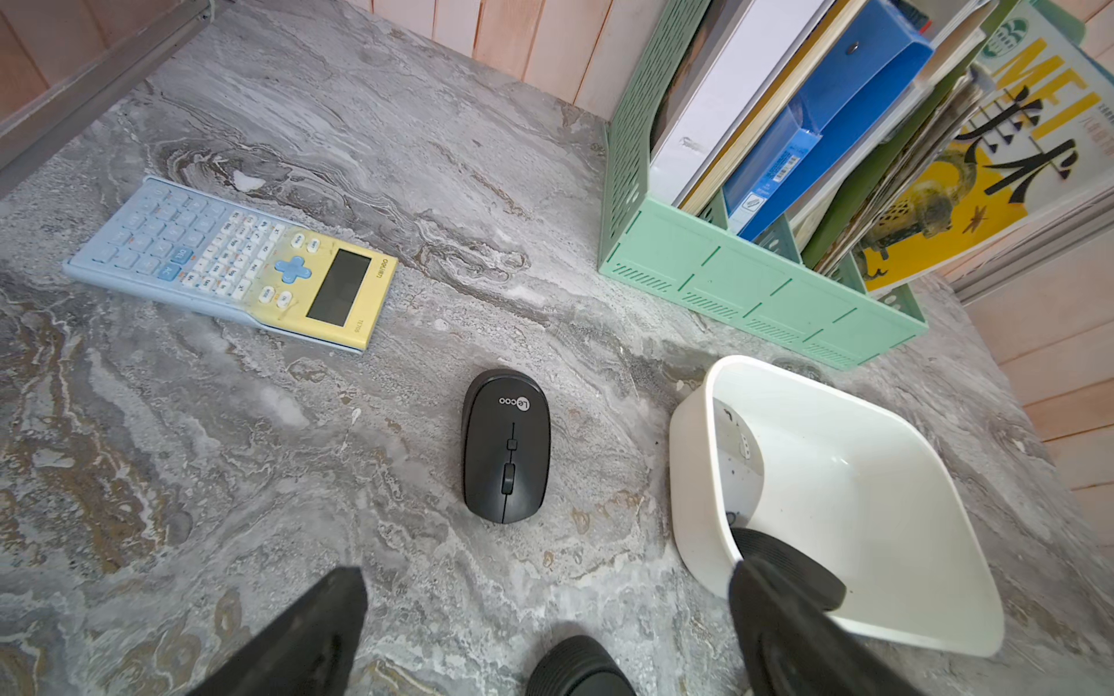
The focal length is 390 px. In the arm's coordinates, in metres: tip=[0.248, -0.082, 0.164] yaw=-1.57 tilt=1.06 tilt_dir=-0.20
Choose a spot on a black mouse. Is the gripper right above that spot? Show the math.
Black mouse: pixel (505, 426)
Spot straight below the gripper: (453, 599)
Error right in the image ≈ 0.017 m
Error up in the image ≈ 0.086 m
Image right, in the arm's axes = (cos(yaw), sin(yaw)) = (cos(-1.57), sin(-1.57)) = (0.001, -1.000)
Image up, in the arm's axes = (-sin(yaw), cos(yaw)) = (1.000, 0.001)
Move = error right × image right + error up × image up = 0.017 × (0.001, -1.000) + 0.086 × (1.000, 0.001) = (0.086, -0.017) m
Goal = tip + move = (0.248, -0.082) + (0.086, -0.017) = (0.334, -0.099) m
Distance to move = √(0.086² + (-0.017)²) = 0.088 m
Lined up (within 0.02 m)? 0.088 ≥ 0.02, so no
